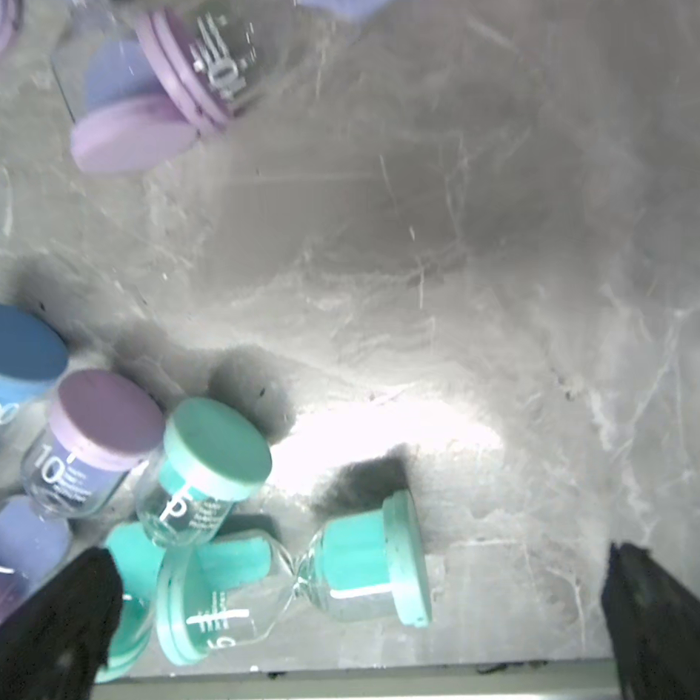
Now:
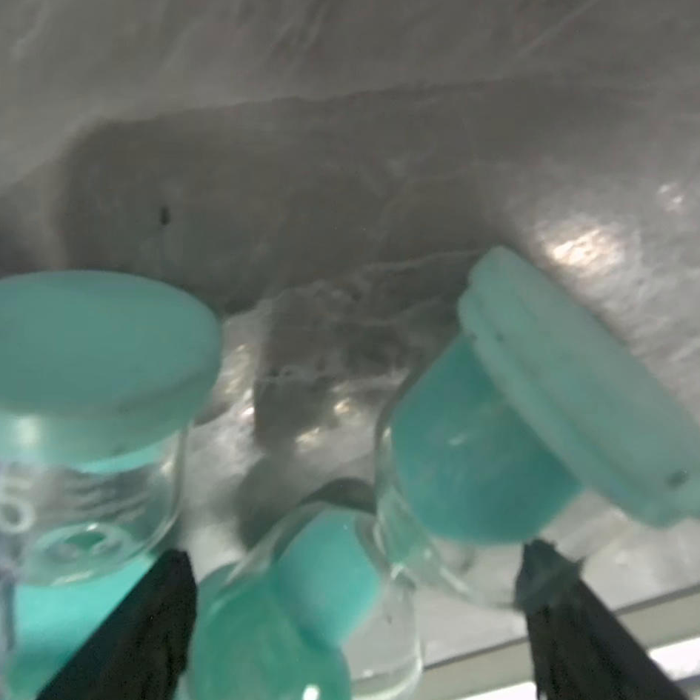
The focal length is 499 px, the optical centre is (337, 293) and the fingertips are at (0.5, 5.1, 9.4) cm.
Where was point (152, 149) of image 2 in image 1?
[270, 364]
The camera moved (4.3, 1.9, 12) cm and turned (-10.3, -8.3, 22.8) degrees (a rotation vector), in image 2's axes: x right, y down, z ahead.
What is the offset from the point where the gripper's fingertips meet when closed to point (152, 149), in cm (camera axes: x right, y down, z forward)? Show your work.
In image 1: (270, 364)
Lens distortion: small
With the camera's turn undone = (270, 364) rotated by (10.3, 8.3, -22.8) degrees = (356, 282)
Disparity in x = 356 - 152 = 204 px
Pixels from centre = 356 - 337 = 19 px
Depth = (focal length * move right - pixels from centre * move ahead) / disparity = (499 * 4.3 - 19 * 12) / 204 = (2145.7 - 228) / 204 = 1917.7 / 204 = 9.4 cm
Right of the camera ~ -3.5 cm
Down from the camera ~ -2.5 cm
Offset = (right, down, depth) - fingertips = (-3.5, -2.5, 9.4) - (0.5, 5.1, 9.4) = (-4.0, -7.6, 0.0) cm
Between the fingers? no
